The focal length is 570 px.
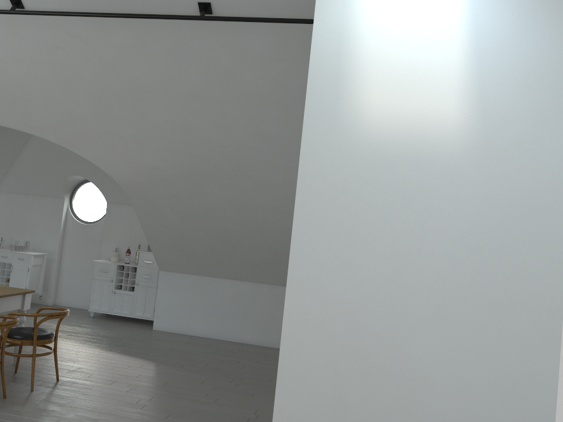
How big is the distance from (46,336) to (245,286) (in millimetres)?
3566

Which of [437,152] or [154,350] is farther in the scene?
[154,350]

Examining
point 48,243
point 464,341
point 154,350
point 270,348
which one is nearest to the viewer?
point 464,341

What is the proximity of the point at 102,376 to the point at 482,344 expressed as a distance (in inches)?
168

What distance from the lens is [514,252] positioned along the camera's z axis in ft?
10.5

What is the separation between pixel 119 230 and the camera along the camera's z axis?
976 centimetres

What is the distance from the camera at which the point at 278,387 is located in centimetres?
336

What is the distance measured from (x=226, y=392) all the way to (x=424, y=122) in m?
3.86

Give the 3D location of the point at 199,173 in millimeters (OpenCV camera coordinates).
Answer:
(-987, -455, 6844)

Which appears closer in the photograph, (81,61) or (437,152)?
(437,152)

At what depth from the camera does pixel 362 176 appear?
11.0ft

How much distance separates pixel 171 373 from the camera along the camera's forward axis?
6490 millimetres

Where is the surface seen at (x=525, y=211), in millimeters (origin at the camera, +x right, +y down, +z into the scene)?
(1331, 4, 3188)

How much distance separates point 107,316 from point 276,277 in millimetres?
3098

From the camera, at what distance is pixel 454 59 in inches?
129

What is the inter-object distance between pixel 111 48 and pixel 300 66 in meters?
1.90

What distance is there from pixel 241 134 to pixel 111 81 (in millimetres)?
1480

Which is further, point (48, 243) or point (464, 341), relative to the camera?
point (48, 243)

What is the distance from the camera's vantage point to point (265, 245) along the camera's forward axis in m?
7.78

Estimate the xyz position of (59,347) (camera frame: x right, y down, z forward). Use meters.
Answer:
(-2.73, 1.69, 7.05)

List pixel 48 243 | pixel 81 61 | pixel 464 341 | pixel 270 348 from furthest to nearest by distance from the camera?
pixel 48 243, pixel 270 348, pixel 81 61, pixel 464 341

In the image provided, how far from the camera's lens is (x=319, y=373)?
333 centimetres

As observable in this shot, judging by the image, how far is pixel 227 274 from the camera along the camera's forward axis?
8.57m
